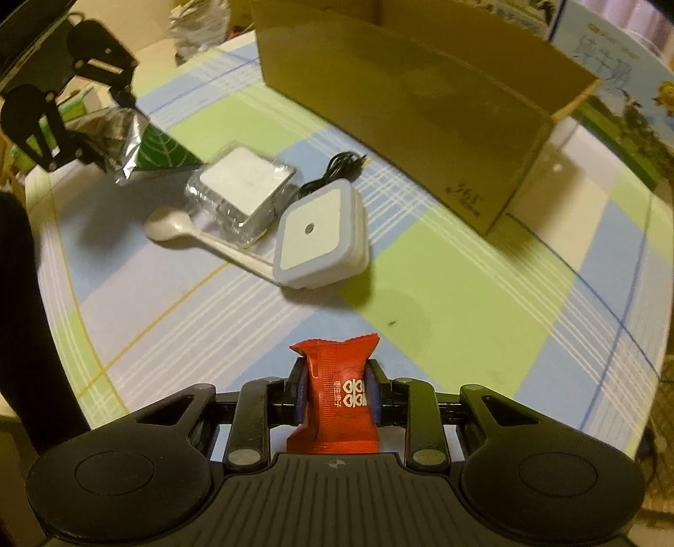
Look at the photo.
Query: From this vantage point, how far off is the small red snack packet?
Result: 4.9 inches
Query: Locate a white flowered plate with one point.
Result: not in this picture
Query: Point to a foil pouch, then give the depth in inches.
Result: 130,151, 7.5 inches
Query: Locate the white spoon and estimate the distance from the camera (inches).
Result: 181,229, 8.8 inches
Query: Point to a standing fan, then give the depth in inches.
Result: not in frame
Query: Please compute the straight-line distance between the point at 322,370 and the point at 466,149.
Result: 7.0 inches
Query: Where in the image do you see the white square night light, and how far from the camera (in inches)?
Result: 316,227, 7.5 inches
